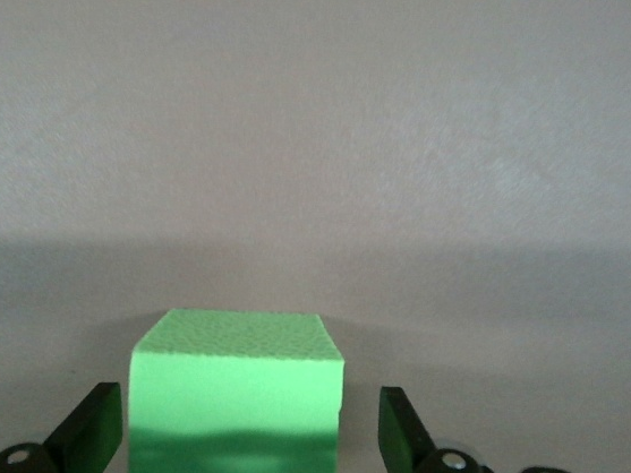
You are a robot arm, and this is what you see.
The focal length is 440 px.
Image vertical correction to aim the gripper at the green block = up
